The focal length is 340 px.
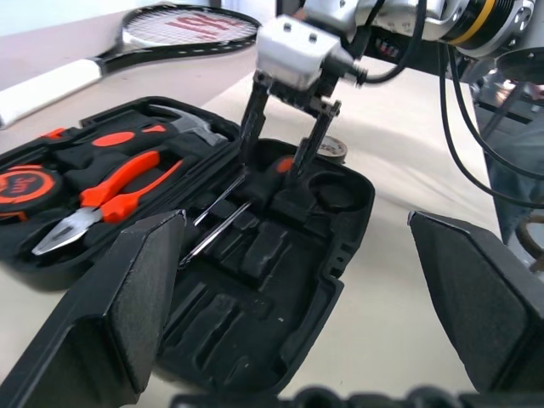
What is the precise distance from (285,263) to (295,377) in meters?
0.08

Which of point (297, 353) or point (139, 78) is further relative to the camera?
point (139, 78)

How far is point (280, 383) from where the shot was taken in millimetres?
180

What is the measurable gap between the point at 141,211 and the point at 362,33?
211 mm

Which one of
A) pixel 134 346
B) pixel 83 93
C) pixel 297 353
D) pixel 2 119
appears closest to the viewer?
pixel 134 346

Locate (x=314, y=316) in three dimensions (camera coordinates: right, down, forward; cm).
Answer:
(2.7, 7.1, 21.5)

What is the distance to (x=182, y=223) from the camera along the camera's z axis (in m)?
0.10

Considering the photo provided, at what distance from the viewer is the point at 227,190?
0.953 feet

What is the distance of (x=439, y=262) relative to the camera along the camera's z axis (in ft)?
0.28

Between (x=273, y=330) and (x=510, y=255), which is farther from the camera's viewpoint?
(x=273, y=330)

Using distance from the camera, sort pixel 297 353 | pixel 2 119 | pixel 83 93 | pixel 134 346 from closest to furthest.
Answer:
pixel 134 346, pixel 297 353, pixel 2 119, pixel 83 93

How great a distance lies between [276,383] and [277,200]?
5.96 inches

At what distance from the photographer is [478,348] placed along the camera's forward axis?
0.230ft

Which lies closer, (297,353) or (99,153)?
(297,353)

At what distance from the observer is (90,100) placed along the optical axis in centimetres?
39.4

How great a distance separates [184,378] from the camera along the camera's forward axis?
17.4 centimetres

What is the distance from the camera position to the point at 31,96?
0.37 meters

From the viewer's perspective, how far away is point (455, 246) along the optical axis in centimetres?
7.9

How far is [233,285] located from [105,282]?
17.1cm

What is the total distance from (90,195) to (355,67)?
0.21 metres

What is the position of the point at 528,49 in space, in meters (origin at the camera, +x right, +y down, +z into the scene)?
(0.205, -0.125, 0.265)

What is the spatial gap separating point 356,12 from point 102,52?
1.399ft

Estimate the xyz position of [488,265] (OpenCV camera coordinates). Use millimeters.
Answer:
(44, 12, 68)
